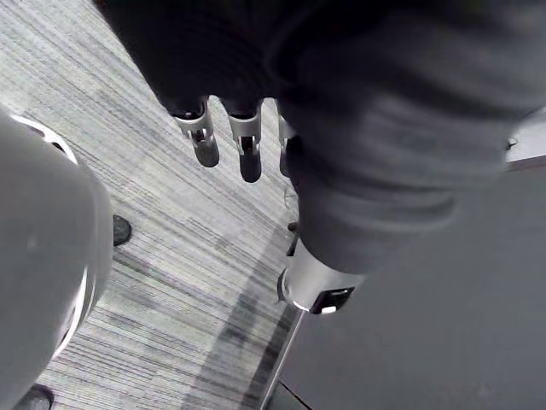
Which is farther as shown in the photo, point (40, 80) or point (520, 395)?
point (40, 80)

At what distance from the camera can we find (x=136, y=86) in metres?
0.544

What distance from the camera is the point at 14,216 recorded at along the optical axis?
12.7 cm

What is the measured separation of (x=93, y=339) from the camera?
49.0cm

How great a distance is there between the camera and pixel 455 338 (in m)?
0.280

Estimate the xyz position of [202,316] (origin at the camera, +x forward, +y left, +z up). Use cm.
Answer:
(59.3, 17.6, -23.6)

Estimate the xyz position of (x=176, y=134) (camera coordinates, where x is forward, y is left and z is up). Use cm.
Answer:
(58.5, 23.4, 17.9)

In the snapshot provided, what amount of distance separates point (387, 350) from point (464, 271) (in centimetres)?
13.6

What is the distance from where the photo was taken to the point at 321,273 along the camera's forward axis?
0.306 feet

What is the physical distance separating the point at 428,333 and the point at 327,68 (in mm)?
343

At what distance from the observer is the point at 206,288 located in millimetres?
602

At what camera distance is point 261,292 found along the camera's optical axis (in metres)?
0.676

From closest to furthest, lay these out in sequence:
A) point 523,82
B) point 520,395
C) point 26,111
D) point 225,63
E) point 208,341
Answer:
point 523,82, point 225,63, point 520,395, point 26,111, point 208,341

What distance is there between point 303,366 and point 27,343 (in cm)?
36.8

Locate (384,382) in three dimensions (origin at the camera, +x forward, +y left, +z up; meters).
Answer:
(0.311, -0.126, -0.203)

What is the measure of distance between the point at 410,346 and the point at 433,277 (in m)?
0.091

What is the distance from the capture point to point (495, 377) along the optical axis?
0.784 feet

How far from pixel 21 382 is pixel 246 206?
0.535 metres

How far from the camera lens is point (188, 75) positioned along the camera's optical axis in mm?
82

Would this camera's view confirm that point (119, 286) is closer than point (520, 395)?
No

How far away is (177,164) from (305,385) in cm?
49.8

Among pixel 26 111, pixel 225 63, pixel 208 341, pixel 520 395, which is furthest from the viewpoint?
pixel 208 341

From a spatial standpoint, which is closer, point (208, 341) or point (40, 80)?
point (40, 80)
